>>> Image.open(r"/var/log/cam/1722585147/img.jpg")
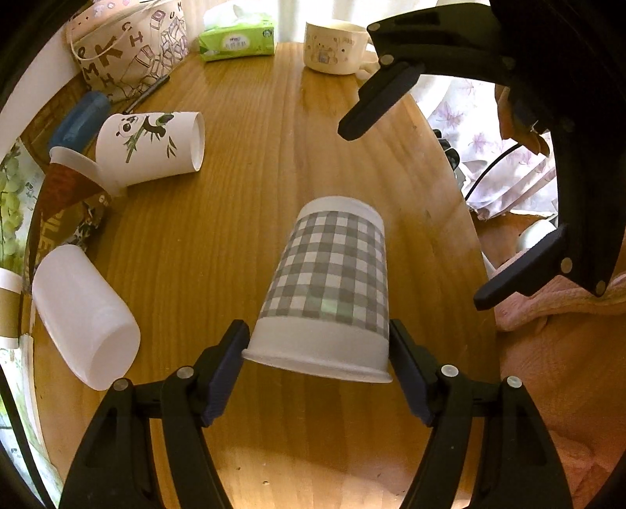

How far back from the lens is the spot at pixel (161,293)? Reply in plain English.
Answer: Looks like 14.0 centimeters.
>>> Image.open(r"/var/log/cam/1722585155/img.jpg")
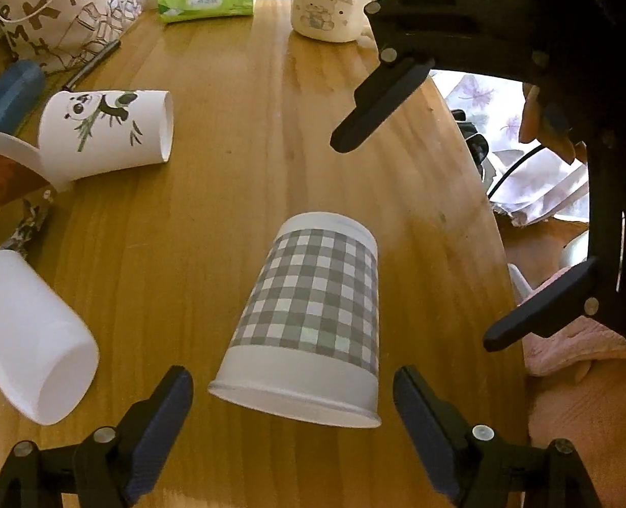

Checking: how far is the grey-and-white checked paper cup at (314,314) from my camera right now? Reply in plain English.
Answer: Depth: 10.5 centimeters.
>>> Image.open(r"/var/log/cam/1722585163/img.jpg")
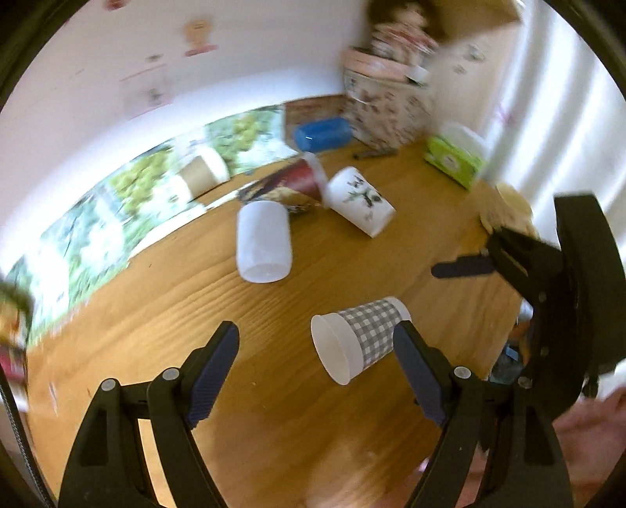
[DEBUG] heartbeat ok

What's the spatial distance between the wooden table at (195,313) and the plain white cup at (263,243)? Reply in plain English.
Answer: The distance is about 11.8 centimeters.
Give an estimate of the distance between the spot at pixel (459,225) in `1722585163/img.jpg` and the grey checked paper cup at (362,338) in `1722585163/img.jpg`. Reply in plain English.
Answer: About 30.5 centimeters apart.
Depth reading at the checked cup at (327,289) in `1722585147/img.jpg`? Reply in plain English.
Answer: 8.6 centimeters, roughly.
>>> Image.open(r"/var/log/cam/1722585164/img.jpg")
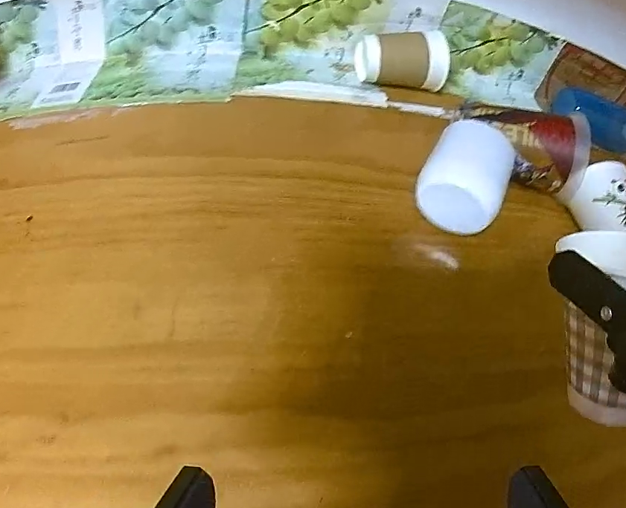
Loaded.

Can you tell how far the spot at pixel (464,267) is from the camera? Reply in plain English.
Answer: About 31.3 centimeters.
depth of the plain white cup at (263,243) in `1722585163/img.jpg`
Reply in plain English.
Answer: Its depth is about 25.5 centimeters.
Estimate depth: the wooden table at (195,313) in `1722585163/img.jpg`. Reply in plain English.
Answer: The wooden table at (195,313) in `1722585163/img.jpg` sits about 25.6 centimeters away.
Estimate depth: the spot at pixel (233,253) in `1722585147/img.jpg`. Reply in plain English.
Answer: 15.7 centimeters.
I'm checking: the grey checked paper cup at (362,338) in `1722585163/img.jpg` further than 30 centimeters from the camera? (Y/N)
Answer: N
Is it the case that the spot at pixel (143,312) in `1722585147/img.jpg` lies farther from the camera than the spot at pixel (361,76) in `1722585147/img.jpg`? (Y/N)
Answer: N
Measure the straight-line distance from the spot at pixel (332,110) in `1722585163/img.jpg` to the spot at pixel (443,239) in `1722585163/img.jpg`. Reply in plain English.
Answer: About 37.0 centimeters apart.
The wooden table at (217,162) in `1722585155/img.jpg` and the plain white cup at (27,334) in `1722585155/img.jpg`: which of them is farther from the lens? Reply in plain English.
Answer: The wooden table is the farther one.
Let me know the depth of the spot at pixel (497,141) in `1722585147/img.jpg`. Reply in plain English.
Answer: 60.6 centimeters.
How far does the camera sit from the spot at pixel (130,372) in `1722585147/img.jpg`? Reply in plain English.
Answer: Around 11.6 centimeters.
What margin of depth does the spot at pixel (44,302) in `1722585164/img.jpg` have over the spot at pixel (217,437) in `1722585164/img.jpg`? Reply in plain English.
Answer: Roughly 3.7 centimeters farther from the camera.
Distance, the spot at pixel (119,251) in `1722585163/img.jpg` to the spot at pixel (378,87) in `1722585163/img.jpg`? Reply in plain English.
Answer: roughly 54.5 centimeters
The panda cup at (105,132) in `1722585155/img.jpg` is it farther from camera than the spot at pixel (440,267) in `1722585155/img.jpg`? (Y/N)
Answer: N
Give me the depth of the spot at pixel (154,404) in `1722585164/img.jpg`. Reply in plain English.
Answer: Estimated at 22.2 centimeters.
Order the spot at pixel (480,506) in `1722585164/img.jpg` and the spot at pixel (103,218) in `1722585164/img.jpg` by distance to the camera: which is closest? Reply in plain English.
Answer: It's the spot at pixel (480,506) in `1722585164/img.jpg`.
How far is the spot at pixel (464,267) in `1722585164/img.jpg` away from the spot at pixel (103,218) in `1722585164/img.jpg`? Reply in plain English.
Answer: Just about 25.7 centimeters.
